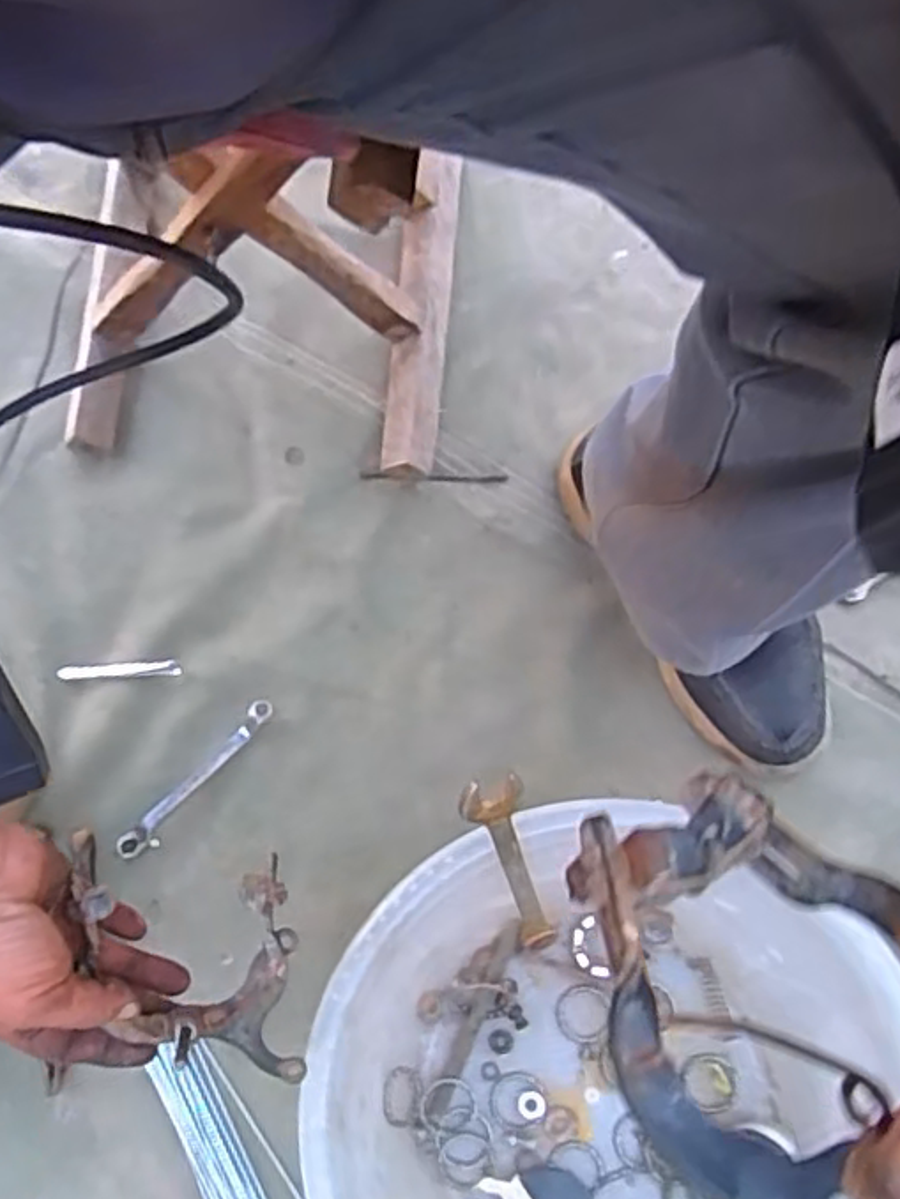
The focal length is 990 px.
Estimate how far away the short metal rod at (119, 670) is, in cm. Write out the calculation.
Opposite edges: (56, 675), (181, 668)
Physical size ≈ 8.8 cm
Apparent size = √((181 - 56)² + (675 - 668)²) = 125 px
Distance from the camera = focal length × physical size / apparent size = 990 × 8.8 / 125 = 69.7 cm
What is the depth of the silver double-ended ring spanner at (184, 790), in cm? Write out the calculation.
Opposite edges: (273, 706), (119, 859)
Physical size ≈ 15.0 cm
Apparent size = √((273 - 119)² + (859 - 706)²) = 217 px
Distance from the camera = focal length × physical size / apparent size = 990 × 15.0 / 217 = 68.4 cm
